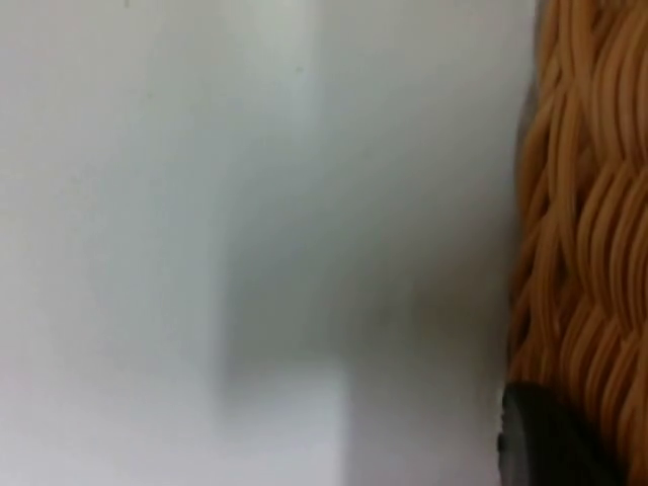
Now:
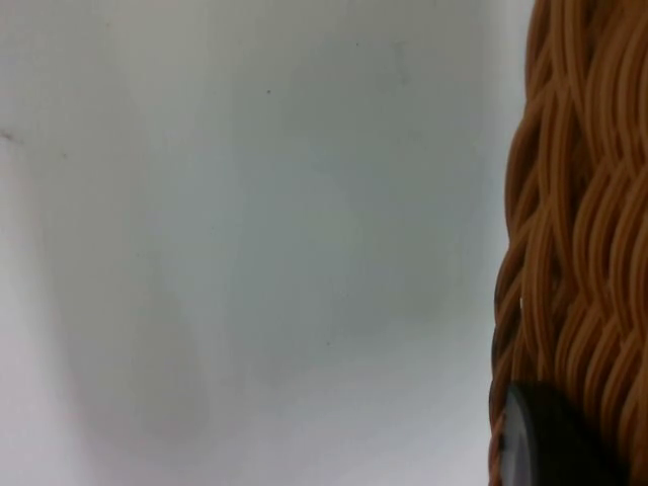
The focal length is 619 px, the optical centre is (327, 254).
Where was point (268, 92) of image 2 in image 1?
out of view
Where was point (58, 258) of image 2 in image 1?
out of view
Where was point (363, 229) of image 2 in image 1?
out of view
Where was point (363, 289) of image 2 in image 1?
out of view
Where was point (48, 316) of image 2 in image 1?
out of view
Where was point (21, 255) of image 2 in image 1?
out of view
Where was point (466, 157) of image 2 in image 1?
out of view
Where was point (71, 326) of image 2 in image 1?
out of view
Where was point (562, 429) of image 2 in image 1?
on the gripper
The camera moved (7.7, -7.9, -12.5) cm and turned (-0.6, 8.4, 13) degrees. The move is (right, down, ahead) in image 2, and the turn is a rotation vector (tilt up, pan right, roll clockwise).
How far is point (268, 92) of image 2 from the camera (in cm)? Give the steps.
Match in image 1: out of view, so can't triangulate
Estimated depth ≈ 25.5 cm
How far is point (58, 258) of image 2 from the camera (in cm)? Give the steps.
Match in image 1: out of view, so can't triangulate
Estimated depth ≈ 22.8 cm
